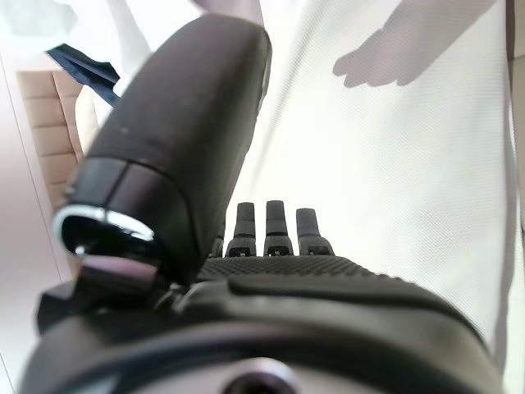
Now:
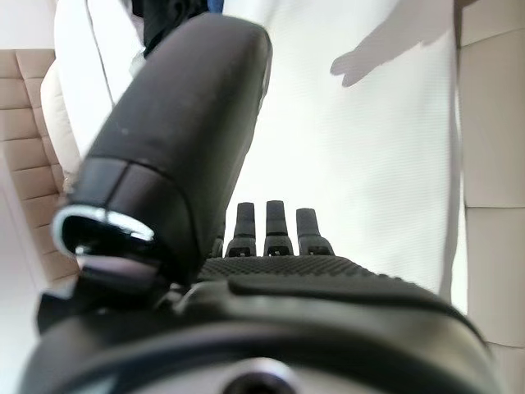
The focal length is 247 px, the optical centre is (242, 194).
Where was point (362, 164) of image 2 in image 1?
[405, 185]
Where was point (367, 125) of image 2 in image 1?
[410, 143]
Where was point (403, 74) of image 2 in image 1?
[449, 89]
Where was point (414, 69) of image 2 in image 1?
[462, 83]
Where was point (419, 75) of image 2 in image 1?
[468, 89]
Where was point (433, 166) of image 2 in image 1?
[486, 187]
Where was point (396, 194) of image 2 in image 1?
[445, 217]
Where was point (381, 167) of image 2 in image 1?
[427, 188]
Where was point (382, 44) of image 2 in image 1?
[426, 58]
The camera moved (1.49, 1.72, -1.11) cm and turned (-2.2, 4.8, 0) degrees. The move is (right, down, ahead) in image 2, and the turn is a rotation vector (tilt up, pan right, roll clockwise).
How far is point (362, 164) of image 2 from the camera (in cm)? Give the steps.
Same point in image 1: (405, 185)
Lens distortion: small
With the camera's turn undone = (405, 185) rotated by (2.2, -4.8, 0) degrees = (377, 176)
Disparity in x = 377 - 362 = 15 px
Pixels from centre = 377 - 242 = 135 px
Depth = (focal length * move right - pixels from centre * move ahead) / disparity = (247 * 1.49 - 135 * (-1.11)) / 15 = (368.03 - (-149.85)) / 15 = 517.88 / 15 = 34.5 cm
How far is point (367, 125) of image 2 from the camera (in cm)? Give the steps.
Same point in image 1: (410, 143)
Lens distortion: small
With the camera's turn undone = (410, 143) rotated by (2.2, -4.8, 0) degrees = (383, 136)
Disparity in x = 383 - 367 = 16 px
Pixels from centre = 383 - 242 = 141 px
Depth = (focal length * move right - pixels from centre * move ahead) / disparity = (247 * 1.49 - 141 * (-1.11)) / 16 = (368.03 - (-156.51)) / 16 = 524.54 / 16 = 32.8 cm
